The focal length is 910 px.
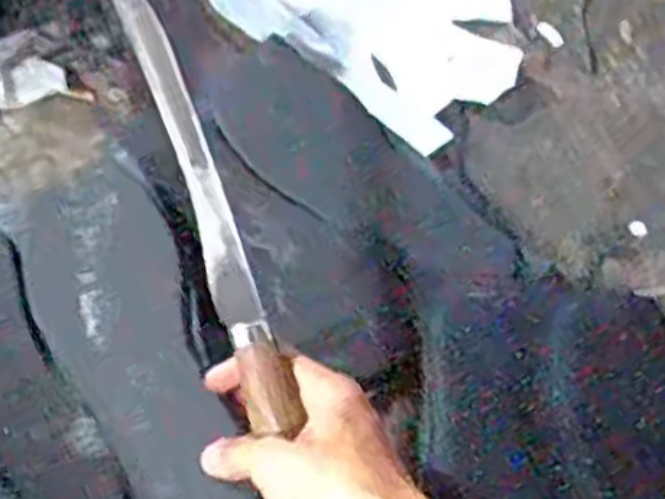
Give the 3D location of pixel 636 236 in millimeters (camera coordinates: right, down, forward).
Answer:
(205, -8, 640)

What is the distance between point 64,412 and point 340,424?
0.545ft

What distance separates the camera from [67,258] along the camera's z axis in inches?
21.62

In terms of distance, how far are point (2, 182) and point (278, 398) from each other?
0.995ft

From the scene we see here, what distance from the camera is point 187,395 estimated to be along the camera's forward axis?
1.630 ft

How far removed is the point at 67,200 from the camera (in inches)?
22.77

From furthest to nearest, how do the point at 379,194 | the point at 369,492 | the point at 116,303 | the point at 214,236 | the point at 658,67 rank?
1. the point at 658,67
2. the point at 379,194
3. the point at 116,303
4. the point at 214,236
5. the point at 369,492

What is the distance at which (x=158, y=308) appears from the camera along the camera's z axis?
52.8cm

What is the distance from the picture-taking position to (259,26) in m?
0.724

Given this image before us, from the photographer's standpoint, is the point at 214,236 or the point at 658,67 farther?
the point at 658,67

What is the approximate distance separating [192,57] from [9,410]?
328 mm

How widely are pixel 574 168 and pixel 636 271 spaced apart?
0.088 m

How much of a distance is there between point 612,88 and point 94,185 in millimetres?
390

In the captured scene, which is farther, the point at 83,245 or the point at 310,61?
the point at 310,61

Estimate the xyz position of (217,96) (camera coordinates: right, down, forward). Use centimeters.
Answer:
(-8.5, -11.3, 67.2)

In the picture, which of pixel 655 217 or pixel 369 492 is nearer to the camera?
pixel 369 492

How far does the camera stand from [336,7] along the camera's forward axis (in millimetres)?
745

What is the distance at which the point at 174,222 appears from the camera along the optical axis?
22.23 inches

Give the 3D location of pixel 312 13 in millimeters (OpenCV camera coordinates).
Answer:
(-17, -189, 741)

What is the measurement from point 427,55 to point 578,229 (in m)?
0.183

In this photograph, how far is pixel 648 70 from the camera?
2.361ft

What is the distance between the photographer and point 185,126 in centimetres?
48.5

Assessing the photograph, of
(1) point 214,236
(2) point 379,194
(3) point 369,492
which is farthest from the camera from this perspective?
(2) point 379,194
